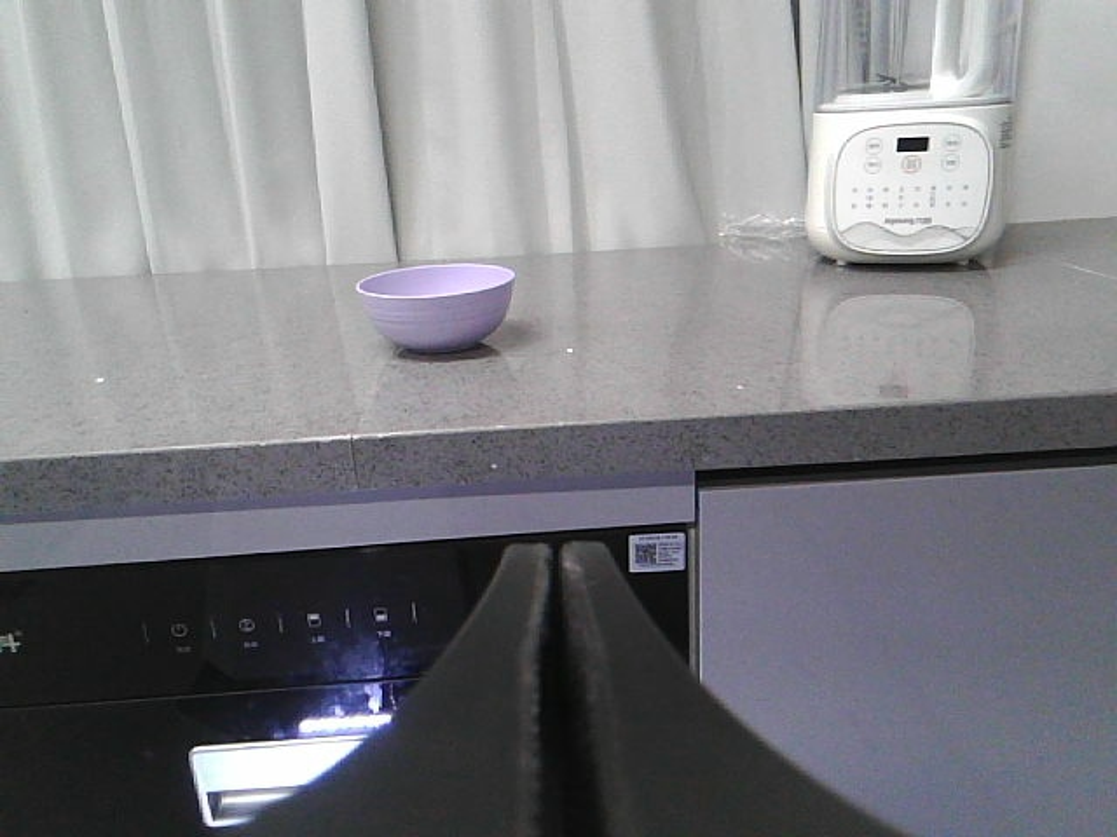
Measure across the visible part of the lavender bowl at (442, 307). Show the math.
Physical size ≈ 11.4 cm
Edge pixels: (365, 307), (507, 307)
Apparent size = 507 - 365 = 142 px
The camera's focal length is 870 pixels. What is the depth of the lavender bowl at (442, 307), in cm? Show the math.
Depth = focal length * physical size / apparent size = 870 * 11.4 / 142 = 69.8 cm
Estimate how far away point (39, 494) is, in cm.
56.0
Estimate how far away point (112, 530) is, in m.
0.585
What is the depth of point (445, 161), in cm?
114.3
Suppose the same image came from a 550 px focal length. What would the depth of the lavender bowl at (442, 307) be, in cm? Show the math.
Depth = focal length * physical size / apparent size = 550 * 11.4 / 142 = 44.2 cm
